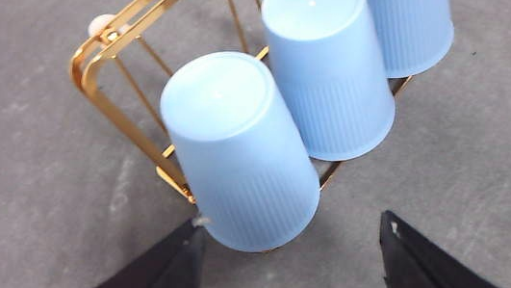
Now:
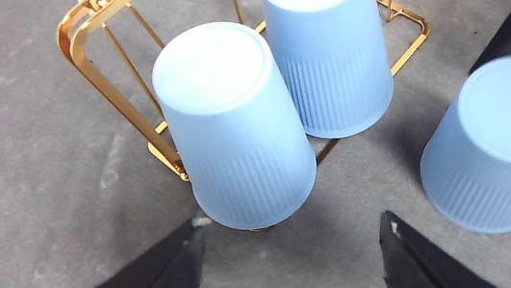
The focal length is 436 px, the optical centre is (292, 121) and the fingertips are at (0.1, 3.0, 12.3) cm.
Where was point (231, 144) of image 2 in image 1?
[236, 167]
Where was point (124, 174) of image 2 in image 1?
[133, 198]
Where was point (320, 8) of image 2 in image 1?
[320, 37]
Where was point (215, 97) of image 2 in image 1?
[220, 123]
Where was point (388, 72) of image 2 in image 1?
[388, 95]
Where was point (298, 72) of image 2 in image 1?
[300, 98]
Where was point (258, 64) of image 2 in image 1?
[261, 91]
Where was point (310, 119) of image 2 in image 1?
[313, 143]
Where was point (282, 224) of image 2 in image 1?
[288, 246]
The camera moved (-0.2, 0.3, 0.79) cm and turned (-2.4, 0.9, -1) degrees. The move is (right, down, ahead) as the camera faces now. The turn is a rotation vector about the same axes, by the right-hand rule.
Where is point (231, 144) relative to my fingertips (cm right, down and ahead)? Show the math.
Same point in image 1: (236, 167)
Lens distortion: small
With the camera's turn undone = (236, 167) rotated by (2.4, -0.9, 1) degrees = (229, 148)
Parallax in y = 148 − 144 = 4 px, too small to triangulate
Depth by eye ≈ 20.5 cm
Right of the camera = (x − centre x) × depth ÷ focal length = (231 − 292) × 20.5 ÷ 436 = -2.9 cm
Down from the camera = (y − centre y) × depth ÷ focal length = (144 − 121) × 20.5 ÷ 436 = 1.1 cm
From the fingertips = (right, down, depth) − fingertips = (-2.9, 1.1, 20.5) − (0.1, 3.0, 12.3) = (-3.0, -1.9, 8.2) cm
Between the fingers? no
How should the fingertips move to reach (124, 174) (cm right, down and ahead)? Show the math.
Same point in image 1: (133, 198)
Lens distortion: small
With the camera's turn undone = (133, 198) rotated by (2.4, -0.9, 1) degrees = (125, 177)
Parallax in y = 177 − 174 = 3 px, too small to triangulate
Depth by eye ≈ 35.2 cm
Right of the camera = (x − centre x) × depth ÷ focal length = (124 − 292) × 35.2 ÷ 436 = -13.6 cm
Down from the camera = (y − centre y) × depth ÷ focal length = (174 − 121) × 35.2 ÷ 436 = 4.3 cm
From the fingertips = (right, down, depth) − fingertips = (-13.6, 4.3, 35.2) − (0.1, 3.0, 12.3) = (-13.7, 1.3, 22.9) cm
Between the fingers? no
